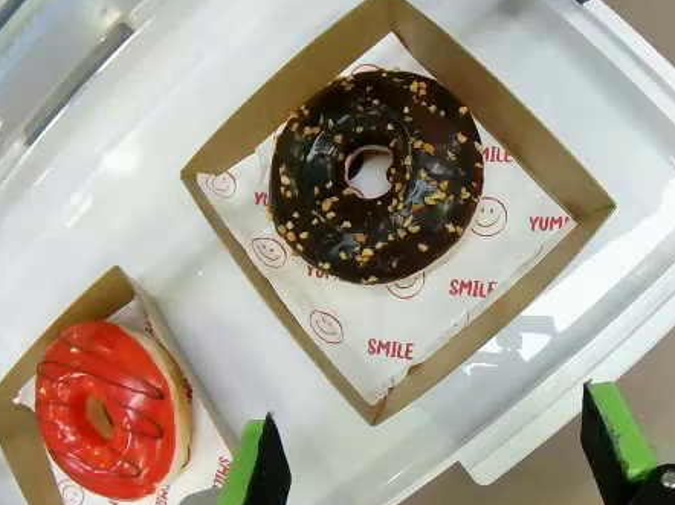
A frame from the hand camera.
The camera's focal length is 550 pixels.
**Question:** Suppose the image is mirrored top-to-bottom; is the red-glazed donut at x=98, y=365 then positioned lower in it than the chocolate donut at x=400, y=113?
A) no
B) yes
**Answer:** A) no

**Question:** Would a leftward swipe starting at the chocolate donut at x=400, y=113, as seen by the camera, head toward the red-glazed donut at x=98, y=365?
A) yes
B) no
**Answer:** A) yes

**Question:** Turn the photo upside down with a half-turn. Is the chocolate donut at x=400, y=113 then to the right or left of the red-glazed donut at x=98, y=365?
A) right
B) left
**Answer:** B) left

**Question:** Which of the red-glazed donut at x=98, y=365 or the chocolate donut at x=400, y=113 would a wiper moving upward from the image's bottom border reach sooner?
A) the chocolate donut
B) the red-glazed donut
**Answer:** B) the red-glazed donut

